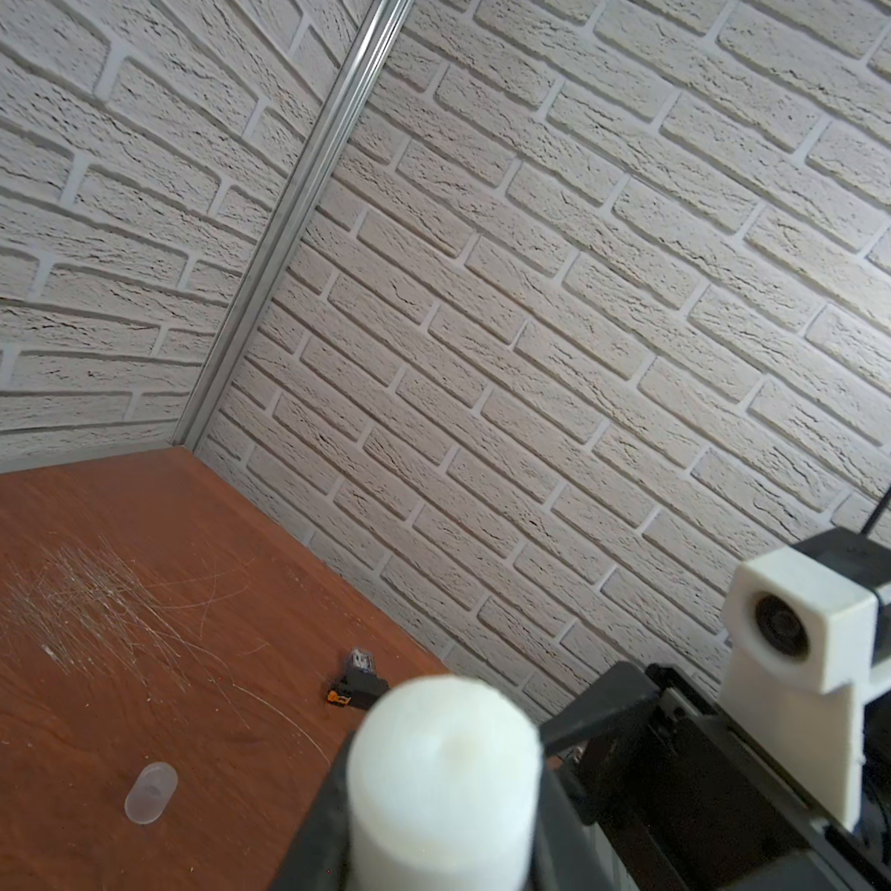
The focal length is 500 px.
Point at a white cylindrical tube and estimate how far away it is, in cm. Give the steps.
Position in the image: (445, 756)
Edges: (348, 782), (538, 782)
Span in the image = 538 - 348 = 190 px
True span ~ 2.4 cm
Depth = focal length * true span / span in the image = 500 * 2.4 / 190 = 6.3 cm
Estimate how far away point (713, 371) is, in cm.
60.1
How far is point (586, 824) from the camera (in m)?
0.211
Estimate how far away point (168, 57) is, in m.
0.461
